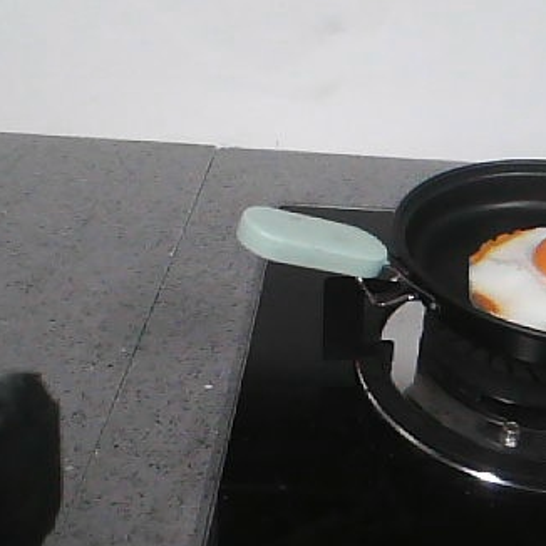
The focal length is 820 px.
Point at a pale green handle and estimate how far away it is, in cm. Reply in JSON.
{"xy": [280, 235], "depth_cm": 32.1}
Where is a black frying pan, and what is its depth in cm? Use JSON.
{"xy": [466, 205], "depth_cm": 45.2}
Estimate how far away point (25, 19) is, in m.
0.618
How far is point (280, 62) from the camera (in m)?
0.630
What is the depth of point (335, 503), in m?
0.357
